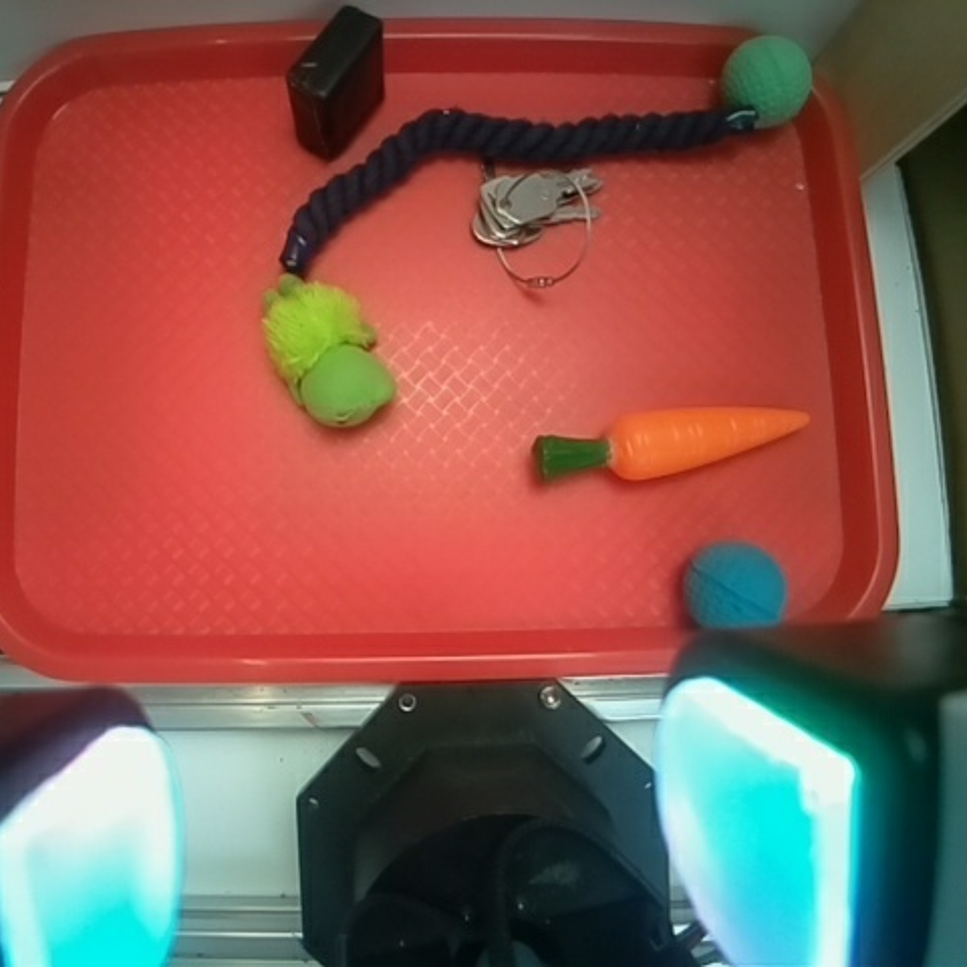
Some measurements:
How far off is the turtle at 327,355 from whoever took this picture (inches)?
Its depth is about 10.5 inches.
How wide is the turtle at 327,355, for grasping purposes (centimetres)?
Probably around 4.1 centimetres.
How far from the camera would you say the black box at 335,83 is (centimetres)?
Its depth is about 27.0 centimetres.
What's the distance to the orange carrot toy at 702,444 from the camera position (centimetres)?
Close to 28.4 centimetres.
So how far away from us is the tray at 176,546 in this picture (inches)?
It's roughly 11.5 inches from the lens.
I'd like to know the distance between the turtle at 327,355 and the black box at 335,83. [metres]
Around 0.116 metres.
